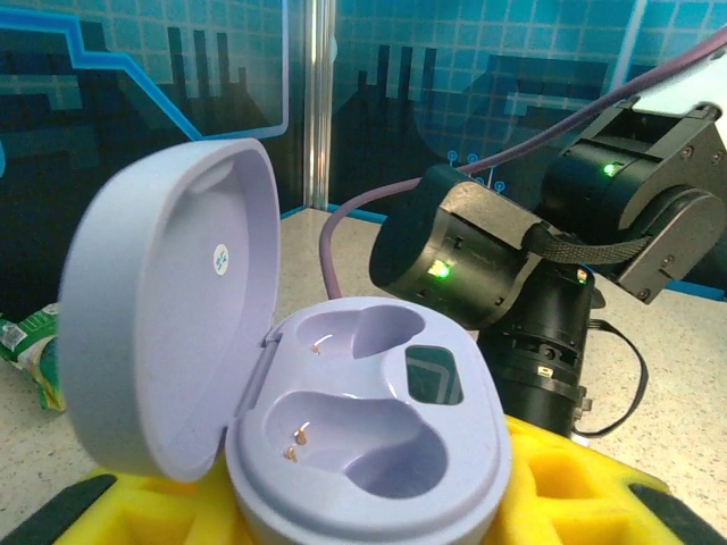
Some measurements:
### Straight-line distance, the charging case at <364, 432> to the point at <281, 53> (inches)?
distance from the charging case at <364, 432> to the point at <281, 53> is roughly 31.5 in

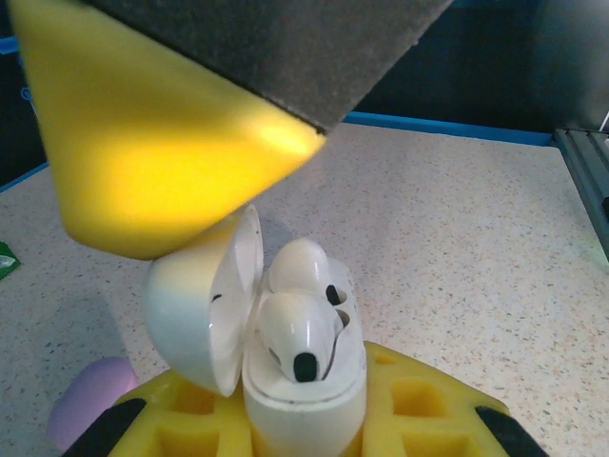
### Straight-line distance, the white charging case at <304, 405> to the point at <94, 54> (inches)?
distance from the white charging case at <304, 405> to the point at <94, 54> is roughly 1.9 in

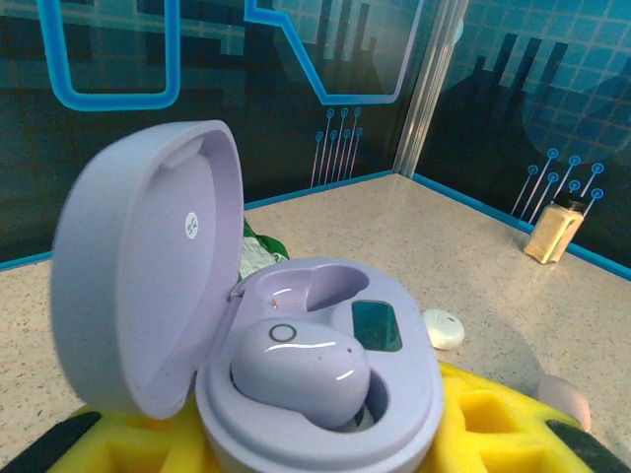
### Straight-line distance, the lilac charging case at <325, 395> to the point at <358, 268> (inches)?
distance from the lilac charging case at <325, 395> to the point at <358, 268> is roughly 1.7 in

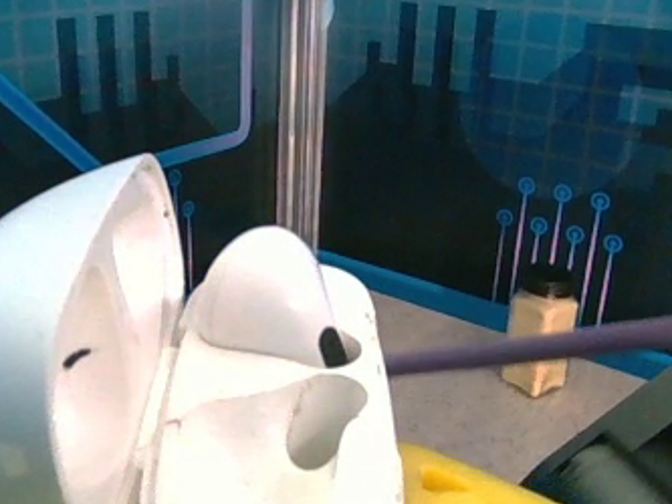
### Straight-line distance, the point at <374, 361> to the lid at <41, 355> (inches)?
distance from the point at <374, 361> to the lid at <41, 355> is roughly 1.3 in

